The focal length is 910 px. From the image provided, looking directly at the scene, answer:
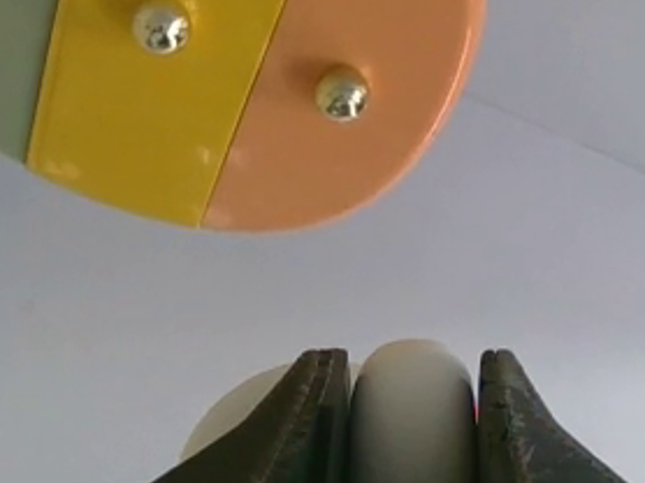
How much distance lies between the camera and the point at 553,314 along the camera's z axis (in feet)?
2.867

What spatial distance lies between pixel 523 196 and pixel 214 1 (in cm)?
59.8

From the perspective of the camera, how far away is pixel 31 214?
0.787 m

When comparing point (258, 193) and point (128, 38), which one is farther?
point (258, 193)

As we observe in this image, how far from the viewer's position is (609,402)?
0.868 m

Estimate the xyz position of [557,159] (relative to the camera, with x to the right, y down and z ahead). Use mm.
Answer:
(245, -86, 917)

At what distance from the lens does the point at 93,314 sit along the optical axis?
779 millimetres

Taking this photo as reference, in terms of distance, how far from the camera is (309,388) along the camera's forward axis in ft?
0.398

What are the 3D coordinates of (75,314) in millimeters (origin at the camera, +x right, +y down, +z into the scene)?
(-198, 59, 776)

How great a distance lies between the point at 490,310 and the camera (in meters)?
0.858

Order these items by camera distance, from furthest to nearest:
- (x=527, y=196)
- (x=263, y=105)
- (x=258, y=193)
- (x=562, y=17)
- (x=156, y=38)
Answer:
(x=527, y=196)
(x=562, y=17)
(x=258, y=193)
(x=263, y=105)
(x=156, y=38)

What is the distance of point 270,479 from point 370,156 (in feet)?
1.006

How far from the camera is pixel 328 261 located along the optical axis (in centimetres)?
83.1

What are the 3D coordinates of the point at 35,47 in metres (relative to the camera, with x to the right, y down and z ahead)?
(-0.113, -0.078, 0.379)

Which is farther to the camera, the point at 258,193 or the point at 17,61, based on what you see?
the point at 258,193

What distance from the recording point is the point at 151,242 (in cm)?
80.1

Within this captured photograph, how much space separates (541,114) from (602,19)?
19.2cm

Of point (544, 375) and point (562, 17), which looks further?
point (544, 375)

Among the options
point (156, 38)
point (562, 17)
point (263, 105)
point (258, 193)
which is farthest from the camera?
point (562, 17)

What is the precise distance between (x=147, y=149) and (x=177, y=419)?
41.3 cm

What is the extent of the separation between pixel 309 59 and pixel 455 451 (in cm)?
25.5

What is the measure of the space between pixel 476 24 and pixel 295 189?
114 mm

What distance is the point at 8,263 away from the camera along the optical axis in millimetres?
775
